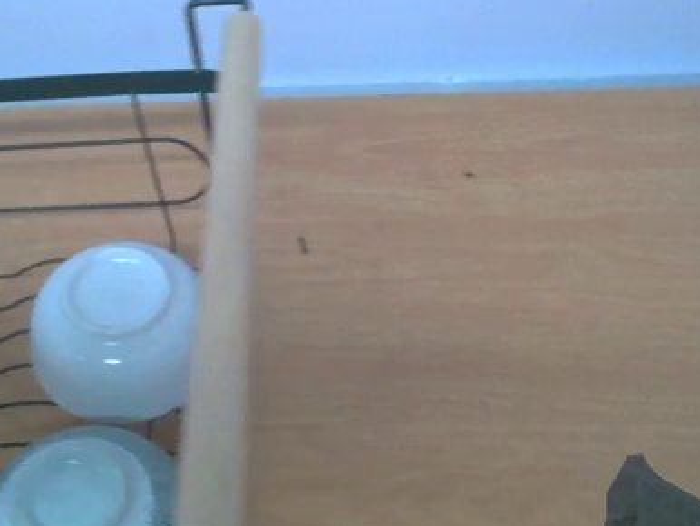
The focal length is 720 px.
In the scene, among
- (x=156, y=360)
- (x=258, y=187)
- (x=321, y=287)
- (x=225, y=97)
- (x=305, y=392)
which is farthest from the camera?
(x=258, y=187)

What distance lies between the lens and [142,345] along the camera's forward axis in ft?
1.20

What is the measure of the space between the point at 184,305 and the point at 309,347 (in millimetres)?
99

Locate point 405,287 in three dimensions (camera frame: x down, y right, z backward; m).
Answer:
(0.016, 0.036, -0.483)

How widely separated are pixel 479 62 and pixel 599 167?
14.7cm

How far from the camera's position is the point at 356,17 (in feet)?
1.94

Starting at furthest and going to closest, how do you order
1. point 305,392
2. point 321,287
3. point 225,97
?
1. point 321,287
2. point 305,392
3. point 225,97

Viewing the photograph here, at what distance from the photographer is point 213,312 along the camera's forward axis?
22.2 centimetres

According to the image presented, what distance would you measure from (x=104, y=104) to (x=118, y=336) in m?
0.34

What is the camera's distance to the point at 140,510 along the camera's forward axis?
0.30 meters

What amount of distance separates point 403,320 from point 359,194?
0.12 meters

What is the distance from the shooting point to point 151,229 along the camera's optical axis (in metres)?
0.52

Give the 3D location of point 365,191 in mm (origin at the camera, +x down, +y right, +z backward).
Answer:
(-54, 11, -546)

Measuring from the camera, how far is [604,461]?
40.2cm

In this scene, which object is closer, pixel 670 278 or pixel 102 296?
pixel 102 296

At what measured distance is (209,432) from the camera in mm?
196

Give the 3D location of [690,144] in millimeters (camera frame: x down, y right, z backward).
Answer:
(-91, 258, -574)

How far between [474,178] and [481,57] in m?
0.14

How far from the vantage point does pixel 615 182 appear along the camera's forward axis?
54.7 centimetres

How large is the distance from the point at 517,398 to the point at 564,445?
0.04 meters

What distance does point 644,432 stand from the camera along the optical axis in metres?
0.41

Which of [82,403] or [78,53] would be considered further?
[78,53]

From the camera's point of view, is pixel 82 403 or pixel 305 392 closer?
pixel 82 403
